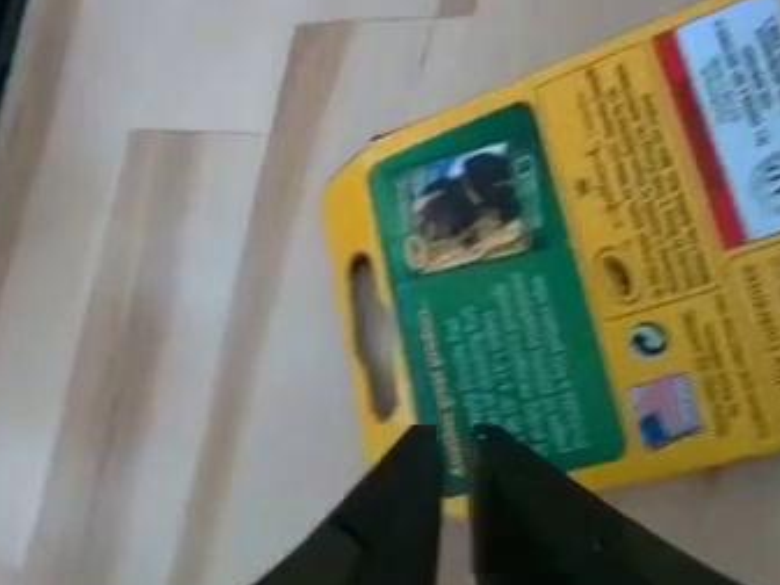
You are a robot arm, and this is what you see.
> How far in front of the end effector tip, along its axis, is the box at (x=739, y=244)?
0.012 m forward.
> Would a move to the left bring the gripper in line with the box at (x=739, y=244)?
nope
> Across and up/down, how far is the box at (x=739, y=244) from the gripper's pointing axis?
0.042 m right, then 0.028 m up.
